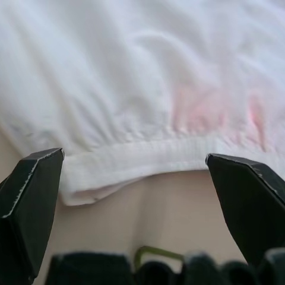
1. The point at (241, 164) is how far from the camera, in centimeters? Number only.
8
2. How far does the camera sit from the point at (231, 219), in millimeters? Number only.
86
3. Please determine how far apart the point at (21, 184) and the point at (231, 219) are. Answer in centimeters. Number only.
7
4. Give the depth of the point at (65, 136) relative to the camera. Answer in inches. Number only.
5
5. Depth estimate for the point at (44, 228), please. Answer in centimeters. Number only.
7
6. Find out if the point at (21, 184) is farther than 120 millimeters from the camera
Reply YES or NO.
NO
